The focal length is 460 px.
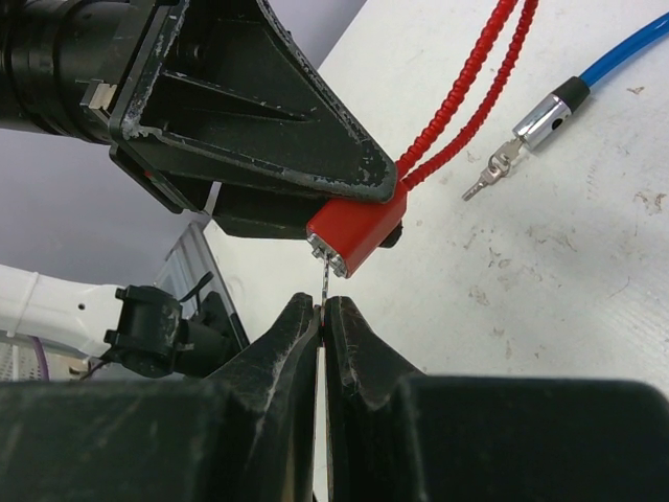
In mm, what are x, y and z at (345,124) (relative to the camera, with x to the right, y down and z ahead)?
(3, -40, 144)

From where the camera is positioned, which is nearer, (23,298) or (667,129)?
(667,129)

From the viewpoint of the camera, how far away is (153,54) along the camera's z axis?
0.460 feet

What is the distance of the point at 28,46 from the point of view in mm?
173

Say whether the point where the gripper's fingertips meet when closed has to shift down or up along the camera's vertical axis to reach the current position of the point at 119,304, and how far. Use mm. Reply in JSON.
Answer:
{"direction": "down", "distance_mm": 38}

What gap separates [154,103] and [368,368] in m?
0.106

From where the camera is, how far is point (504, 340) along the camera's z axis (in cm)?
33.5

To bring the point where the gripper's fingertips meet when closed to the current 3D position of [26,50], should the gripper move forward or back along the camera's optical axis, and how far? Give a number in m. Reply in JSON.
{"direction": "forward", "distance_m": 0.024}

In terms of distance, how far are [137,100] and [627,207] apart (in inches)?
12.39

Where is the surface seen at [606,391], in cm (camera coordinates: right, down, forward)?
(2.1, 1.1, 3.4)

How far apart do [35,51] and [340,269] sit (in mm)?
145

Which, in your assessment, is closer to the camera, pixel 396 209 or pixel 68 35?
pixel 396 209

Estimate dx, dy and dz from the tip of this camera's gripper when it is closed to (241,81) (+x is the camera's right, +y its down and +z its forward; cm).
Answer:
(-2.7, -7.6, 0.4)

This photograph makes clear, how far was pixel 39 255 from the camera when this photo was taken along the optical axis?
0.702 meters

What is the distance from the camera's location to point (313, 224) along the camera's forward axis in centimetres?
14.3

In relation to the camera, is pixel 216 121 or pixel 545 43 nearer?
pixel 216 121

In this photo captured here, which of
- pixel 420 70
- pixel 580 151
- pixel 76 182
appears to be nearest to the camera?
pixel 580 151

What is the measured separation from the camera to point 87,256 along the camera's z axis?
0.737 m

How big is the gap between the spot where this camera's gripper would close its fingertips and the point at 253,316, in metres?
0.433

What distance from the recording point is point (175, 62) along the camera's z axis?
0.472ft

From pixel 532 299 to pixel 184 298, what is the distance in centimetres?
50.1

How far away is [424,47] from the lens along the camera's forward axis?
0.530 metres

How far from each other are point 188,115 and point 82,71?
0.055m

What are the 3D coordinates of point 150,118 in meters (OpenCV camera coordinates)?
(-0.056, -0.040, 0.137)

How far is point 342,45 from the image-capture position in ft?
2.191

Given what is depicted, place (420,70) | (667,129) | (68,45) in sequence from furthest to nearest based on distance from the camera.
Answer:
1. (420,70)
2. (667,129)
3. (68,45)

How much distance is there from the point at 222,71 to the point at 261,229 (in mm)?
63
